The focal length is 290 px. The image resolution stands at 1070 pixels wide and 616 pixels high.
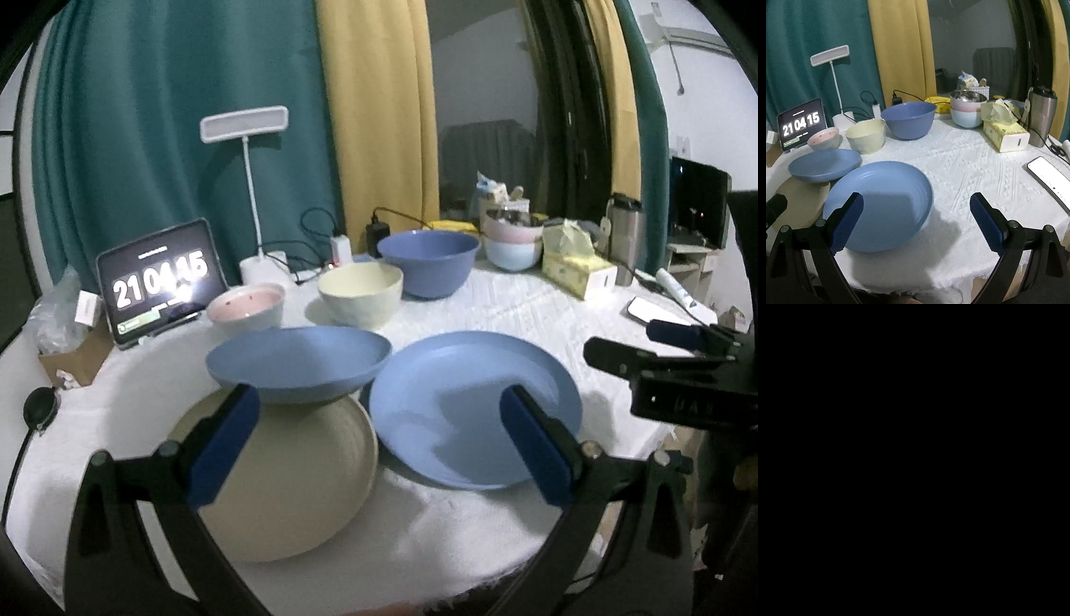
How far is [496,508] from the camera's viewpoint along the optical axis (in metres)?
0.159

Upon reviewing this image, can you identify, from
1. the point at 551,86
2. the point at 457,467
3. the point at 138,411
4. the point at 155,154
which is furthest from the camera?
the point at 551,86

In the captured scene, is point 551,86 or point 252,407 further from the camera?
point 551,86

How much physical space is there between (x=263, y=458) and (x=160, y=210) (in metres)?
0.506

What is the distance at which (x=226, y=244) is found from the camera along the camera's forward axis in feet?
1.774

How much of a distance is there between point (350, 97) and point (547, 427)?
1.917 feet

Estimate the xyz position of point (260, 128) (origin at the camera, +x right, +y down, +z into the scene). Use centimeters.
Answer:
(-20.0, -30.5, 40.3)

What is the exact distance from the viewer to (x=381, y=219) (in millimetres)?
602

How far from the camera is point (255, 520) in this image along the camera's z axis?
0.159m

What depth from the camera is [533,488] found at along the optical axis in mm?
165

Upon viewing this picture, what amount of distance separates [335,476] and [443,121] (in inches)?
42.91

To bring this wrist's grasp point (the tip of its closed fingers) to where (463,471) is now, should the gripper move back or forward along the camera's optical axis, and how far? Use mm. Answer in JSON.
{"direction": "forward", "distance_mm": 61}

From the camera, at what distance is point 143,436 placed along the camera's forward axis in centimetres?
22.1

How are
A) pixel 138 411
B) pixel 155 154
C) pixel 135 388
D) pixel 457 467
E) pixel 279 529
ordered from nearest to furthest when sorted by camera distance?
pixel 279 529
pixel 457 467
pixel 138 411
pixel 135 388
pixel 155 154

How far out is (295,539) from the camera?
14.5cm

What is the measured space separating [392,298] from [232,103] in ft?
1.538

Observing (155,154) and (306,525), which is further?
(155,154)

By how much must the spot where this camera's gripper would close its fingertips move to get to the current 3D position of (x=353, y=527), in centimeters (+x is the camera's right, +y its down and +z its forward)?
(-1.6, 11.9, 2.9)

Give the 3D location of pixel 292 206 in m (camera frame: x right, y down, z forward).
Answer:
(-0.168, -0.201, 0.543)

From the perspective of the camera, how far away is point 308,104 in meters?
0.468

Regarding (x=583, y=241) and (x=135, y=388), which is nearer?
(x=135, y=388)

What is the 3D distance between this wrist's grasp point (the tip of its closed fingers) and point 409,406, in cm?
14.2

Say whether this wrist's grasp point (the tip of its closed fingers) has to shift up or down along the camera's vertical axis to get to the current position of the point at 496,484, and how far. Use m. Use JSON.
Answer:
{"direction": "down", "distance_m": 0.087}

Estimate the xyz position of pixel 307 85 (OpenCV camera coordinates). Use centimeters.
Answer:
(-13.9, -43.9, 44.6)

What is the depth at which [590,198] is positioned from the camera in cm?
89.8

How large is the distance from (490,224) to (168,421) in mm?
569

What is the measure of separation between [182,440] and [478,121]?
4.178 ft
